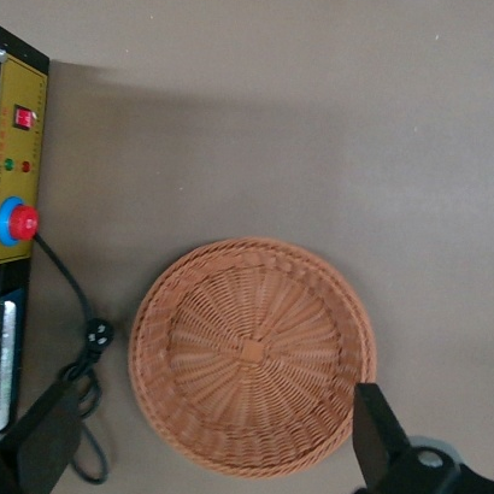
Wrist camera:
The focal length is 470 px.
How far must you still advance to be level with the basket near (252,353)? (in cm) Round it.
41 centimetres

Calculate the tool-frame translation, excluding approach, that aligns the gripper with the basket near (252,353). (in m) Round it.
0.01 metres to the right / 0.16 metres down

